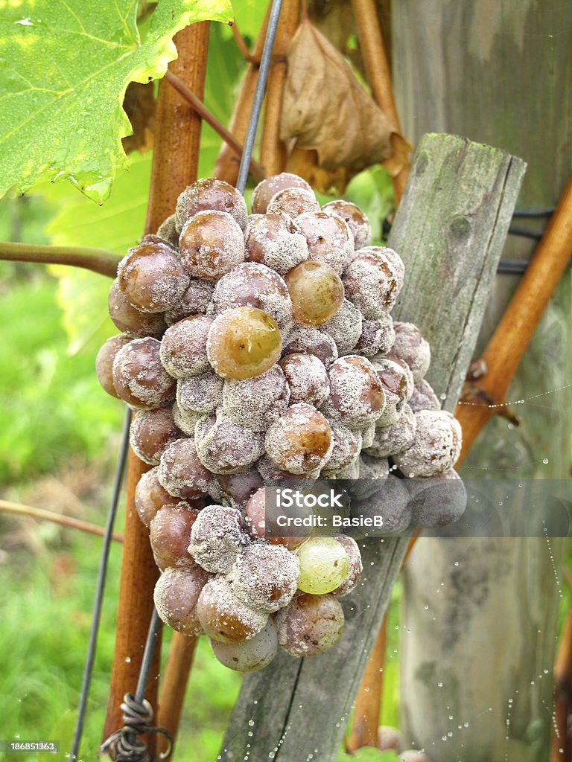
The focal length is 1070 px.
physically larger of the grape seen at (254, 292), the bunch of grapes seen at (268, 405): the bunch of grapes
the bunch of grapes seen at (268, 405) width across: 2.9 inches
breadth of the yellow-green grape seen at (243, 343): 0.6 inches
sensor-to-grape seen at (254, 292) distance: 8.8 inches
